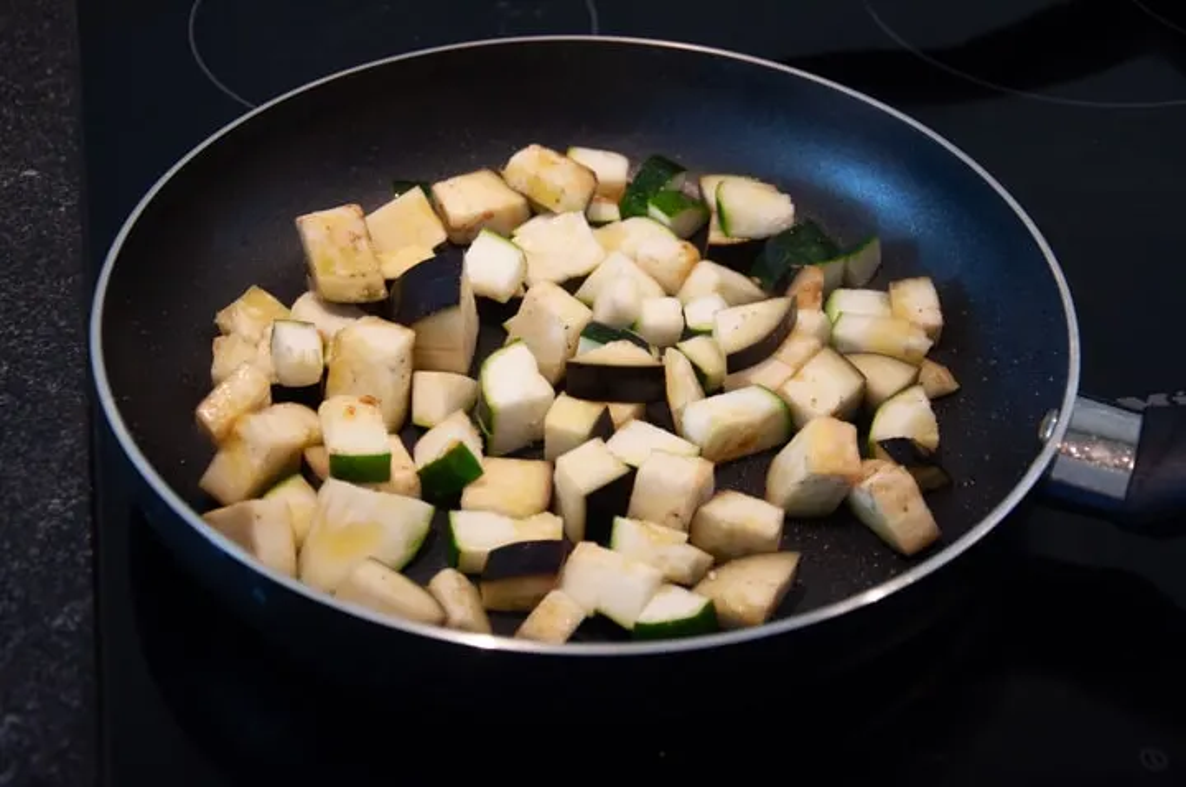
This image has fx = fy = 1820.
Input: From this photo, how wide is the eggplant cube at (261, 451)?
a. 21 millimetres b. 11 millimetres
Output: a
Input: Can you estimate how long the eggplant cube at (261, 451) is?
a. 40 millimetres b. 17 millimetres c. 11 millimetres d. 26 millimetres
Output: a
Input: Determine whether the diced vegetable at (359, 532) is narrower than 70 millimetres.
a. No b. Yes
Output: b
Input: Which of the pan rim at (524, 644) and the diced vegetable at (359, 532) is at the greater distance from the camera?
a. the pan rim b. the diced vegetable
Output: b
Input: please estimate depth for the eggplant cube at (261, 451)
a. 545 millimetres b. 1027 millimetres
Output: a
